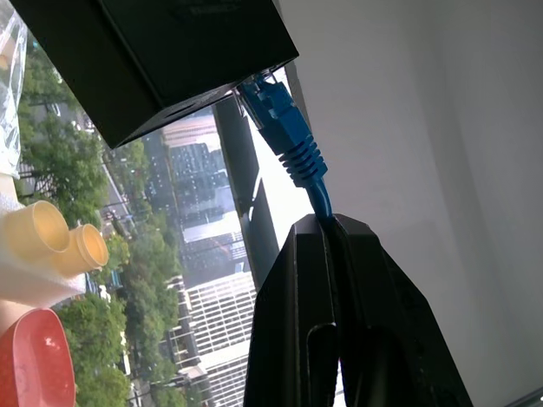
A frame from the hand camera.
depth reading for the spot at pixel (323, 281) = 6.6 cm
Euclidean the spot at pixel (323, 281)–the spot at pixel (384, 281) = 1.2 cm
the spot at pixel (29, 209) range from camera = 38.8 cm
the spot at pixel (297, 179) camera depth = 9.5 cm
closest to lens, the spot at pixel (384, 281) or the spot at pixel (266, 85) = the spot at pixel (384, 281)
